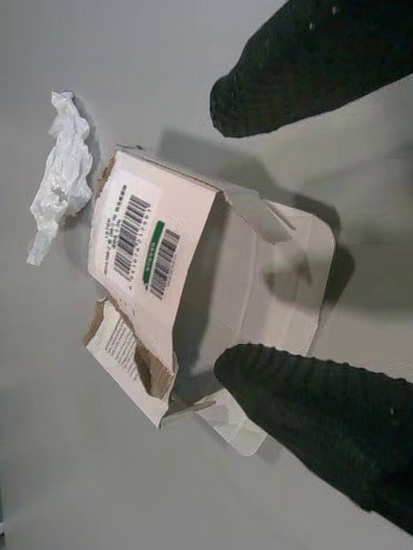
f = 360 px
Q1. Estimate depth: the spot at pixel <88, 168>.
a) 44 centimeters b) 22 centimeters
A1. b)

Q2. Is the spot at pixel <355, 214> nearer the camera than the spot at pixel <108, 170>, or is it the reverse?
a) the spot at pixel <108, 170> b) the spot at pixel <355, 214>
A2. b)

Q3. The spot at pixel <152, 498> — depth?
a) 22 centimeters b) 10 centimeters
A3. a)

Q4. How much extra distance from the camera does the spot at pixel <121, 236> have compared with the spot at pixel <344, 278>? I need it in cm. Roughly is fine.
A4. 4 centimeters

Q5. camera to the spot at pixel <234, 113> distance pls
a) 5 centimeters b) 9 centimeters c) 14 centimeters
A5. b)

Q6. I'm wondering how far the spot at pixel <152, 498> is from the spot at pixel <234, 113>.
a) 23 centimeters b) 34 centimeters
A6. a)

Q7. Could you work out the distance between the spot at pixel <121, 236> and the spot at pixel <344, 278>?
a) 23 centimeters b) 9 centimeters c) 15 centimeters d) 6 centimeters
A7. b)

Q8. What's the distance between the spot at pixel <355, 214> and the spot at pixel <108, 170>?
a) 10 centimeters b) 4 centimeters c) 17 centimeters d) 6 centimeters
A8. a)

